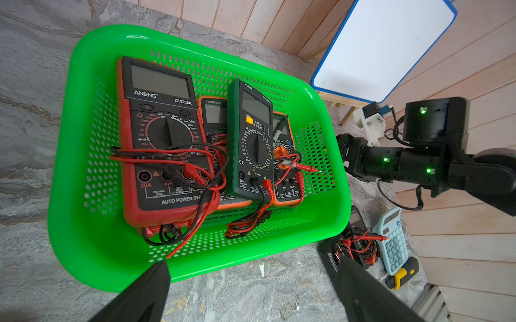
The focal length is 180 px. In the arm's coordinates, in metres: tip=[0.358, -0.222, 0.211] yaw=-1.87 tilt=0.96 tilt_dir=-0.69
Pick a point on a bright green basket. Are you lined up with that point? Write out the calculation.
Bright green basket: pixel (83, 251)
Spot straight below the gripper: (204, 256)
Gap right in the picture ≈ -0.094 m
Gap up in the picture ≈ 0.006 m
Picture right, in the arm's axes = (cos(yaw), sin(yaw)) = (cos(-1.87), sin(-1.87)) = (-0.295, -0.956)
Picture up, in the arm's axes = (-sin(yaw), cos(yaw)) = (0.956, -0.295)
Move = gap right × picture right + gap up × picture up = -0.094 × (-0.295, -0.956) + 0.006 × (0.956, -0.295) = (0.033, 0.088) m
Target = tip + move = (0.358, -0.222) + (0.033, 0.088) = (0.391, -0.134) m
Length of the move = √(0.033² + 0.088²) = 0.094 m
Lined up (within 0.02 m)? 0.094 ≥ 0.02, so no
